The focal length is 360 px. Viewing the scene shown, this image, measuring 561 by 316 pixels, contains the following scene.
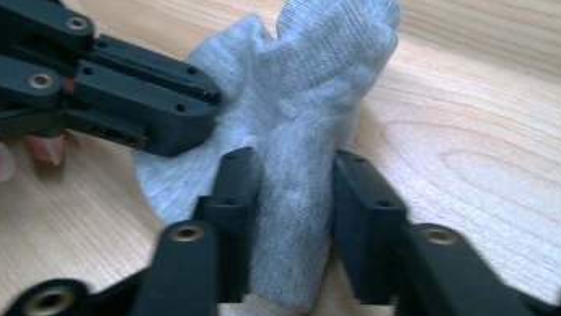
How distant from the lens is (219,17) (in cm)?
17.5

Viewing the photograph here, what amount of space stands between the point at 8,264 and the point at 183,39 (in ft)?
0.394

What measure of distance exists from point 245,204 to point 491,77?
0.106 metres

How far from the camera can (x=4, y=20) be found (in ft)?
0.326

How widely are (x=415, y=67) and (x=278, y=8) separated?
0.071 metres

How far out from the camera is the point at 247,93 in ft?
0.331

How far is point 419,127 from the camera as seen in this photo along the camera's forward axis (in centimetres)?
12.2

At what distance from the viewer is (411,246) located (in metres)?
0.064

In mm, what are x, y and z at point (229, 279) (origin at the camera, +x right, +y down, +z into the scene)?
(-10, 24, 70)

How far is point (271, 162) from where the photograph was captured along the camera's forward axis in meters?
0.087

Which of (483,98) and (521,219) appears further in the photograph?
(483,98)

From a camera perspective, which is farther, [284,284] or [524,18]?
[524,18]

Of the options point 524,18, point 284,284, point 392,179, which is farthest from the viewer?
point 524,18

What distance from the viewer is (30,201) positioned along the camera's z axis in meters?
0.137

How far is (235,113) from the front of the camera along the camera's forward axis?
0.102m

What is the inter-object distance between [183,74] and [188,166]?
2.7 centimetres

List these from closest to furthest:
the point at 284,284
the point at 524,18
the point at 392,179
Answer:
1. the point at 284,284
2. the point at 392,179
3. the point at 524,18

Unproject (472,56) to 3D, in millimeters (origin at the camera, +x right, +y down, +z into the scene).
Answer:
(69, -37, 133)

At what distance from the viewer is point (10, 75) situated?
8.6cm

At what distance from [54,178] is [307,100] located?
0.378ft

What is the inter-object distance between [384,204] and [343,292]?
4.1 cm

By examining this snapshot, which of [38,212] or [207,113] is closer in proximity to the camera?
[207,113]

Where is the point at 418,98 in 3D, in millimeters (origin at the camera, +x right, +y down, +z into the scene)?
(48, -21, 128)
